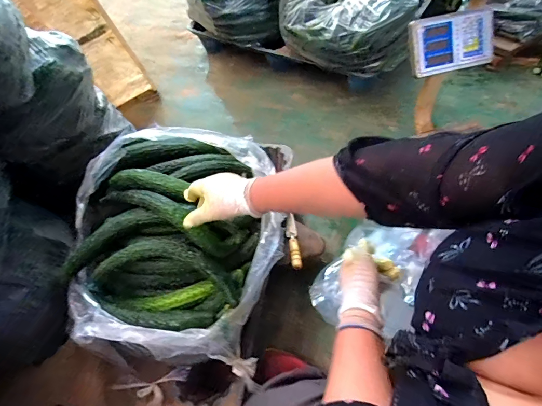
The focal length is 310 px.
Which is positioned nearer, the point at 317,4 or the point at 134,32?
the point at 317,4

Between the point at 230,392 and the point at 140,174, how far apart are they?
0.47m

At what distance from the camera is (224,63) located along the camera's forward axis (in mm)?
1513

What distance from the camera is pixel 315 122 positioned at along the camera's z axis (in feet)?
3.74

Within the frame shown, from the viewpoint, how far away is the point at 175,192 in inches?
23.59

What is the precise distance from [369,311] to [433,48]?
0.80m

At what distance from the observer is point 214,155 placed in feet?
2.30

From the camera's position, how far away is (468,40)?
0.84m

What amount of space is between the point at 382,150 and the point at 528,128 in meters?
0.14

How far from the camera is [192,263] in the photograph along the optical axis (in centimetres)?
54.7

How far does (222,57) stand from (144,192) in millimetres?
1188

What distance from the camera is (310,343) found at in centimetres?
79.3

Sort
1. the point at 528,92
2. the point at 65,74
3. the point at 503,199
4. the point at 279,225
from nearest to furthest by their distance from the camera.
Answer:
the point at 503,199 < the point at 279,225 < the point at 65,74 < the point at 528,92

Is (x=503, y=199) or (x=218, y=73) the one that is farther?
(x=218, y=73)

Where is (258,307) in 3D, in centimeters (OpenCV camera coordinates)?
(-3.0, 27.5, 83.1)

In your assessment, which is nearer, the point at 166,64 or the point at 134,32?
the point at 166,64

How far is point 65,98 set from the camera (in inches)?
30.40

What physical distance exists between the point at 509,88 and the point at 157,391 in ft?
5.30

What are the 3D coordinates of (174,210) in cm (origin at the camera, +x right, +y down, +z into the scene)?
(-16.9, 1.3, 55.5)

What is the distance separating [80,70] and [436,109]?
1177mm

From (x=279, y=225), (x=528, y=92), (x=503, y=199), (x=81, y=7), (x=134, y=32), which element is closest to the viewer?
(x=503, y=199)

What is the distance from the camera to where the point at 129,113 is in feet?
4.65

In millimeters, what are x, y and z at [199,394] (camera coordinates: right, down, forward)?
(-142, 387, 645)
